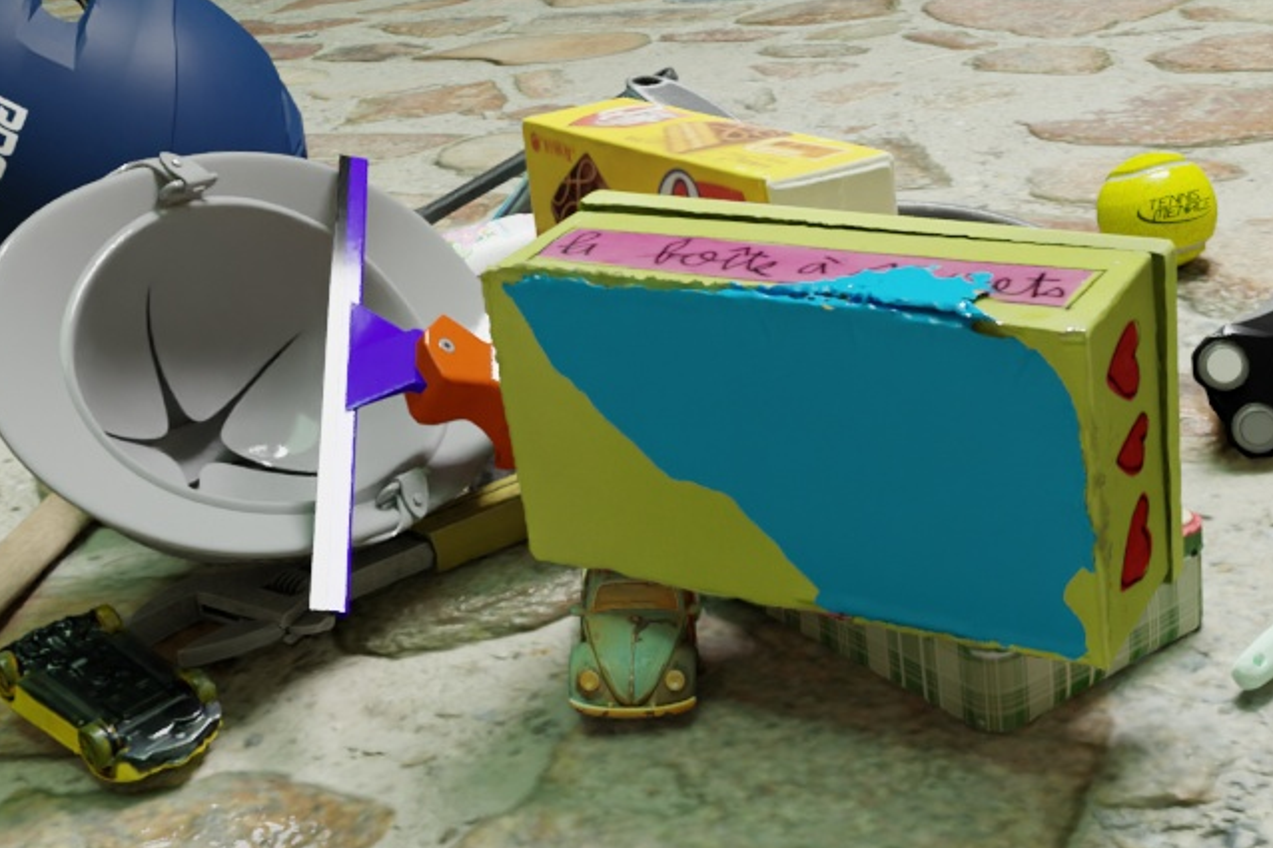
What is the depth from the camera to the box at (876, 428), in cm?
60.8
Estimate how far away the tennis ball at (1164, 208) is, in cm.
101.7
